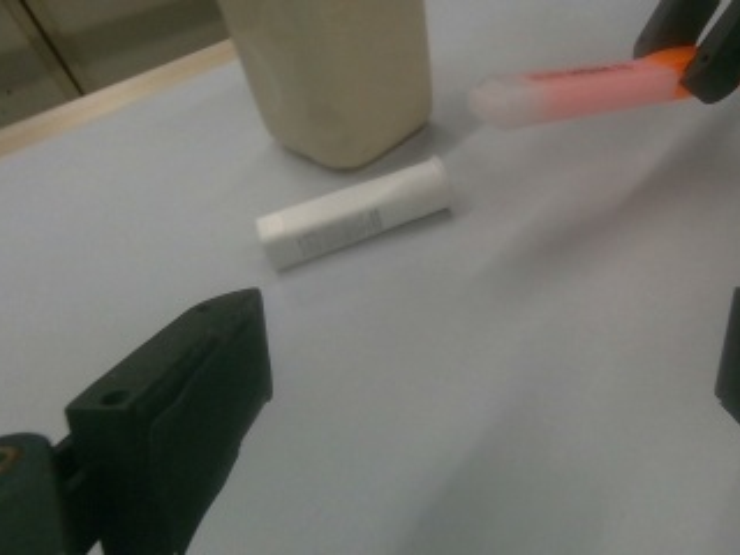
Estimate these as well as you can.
| breadth of the white tube at x=331, y=223 | 23 mm |
| the white tube at x=331, y=223 depth from viewpoint | 221 mm |
| depth to the orange marker | 173 mm |
| the white tube at x=331, y=223 maximum length | 86 mm |
